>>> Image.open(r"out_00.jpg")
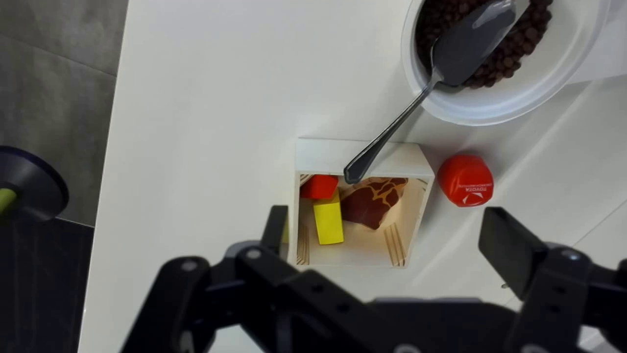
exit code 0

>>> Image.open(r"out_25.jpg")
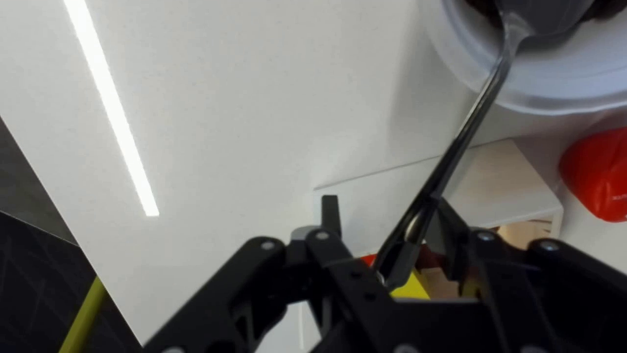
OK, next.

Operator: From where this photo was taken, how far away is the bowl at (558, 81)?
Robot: 15.6 centimeters
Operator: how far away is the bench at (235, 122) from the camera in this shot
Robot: 21.7 centimeters
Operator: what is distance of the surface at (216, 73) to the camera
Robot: 19.6 centimeters
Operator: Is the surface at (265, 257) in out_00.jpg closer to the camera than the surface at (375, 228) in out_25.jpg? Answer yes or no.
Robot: Yes
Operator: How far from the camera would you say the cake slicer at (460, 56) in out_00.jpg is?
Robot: 31.3 centimeters
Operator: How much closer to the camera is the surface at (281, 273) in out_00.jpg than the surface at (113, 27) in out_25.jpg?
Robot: 7.5 centimeters
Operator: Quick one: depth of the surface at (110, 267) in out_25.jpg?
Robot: 30.5 centimeters
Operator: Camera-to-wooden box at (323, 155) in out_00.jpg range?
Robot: 36.3 centimeters
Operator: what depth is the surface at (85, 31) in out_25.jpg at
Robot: 17.9 centimeters
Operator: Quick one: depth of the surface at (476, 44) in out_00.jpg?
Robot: 30.9 centimeters
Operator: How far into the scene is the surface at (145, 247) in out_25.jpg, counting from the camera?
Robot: 29.0 centimeters
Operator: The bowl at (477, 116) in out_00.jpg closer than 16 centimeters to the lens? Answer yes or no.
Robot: No
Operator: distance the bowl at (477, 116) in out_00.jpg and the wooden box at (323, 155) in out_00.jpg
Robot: 14.7 centimeters
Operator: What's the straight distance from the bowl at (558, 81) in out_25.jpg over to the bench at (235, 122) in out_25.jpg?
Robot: 16.6 centimeters
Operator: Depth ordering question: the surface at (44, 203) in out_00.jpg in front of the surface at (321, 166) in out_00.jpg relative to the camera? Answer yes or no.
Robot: No
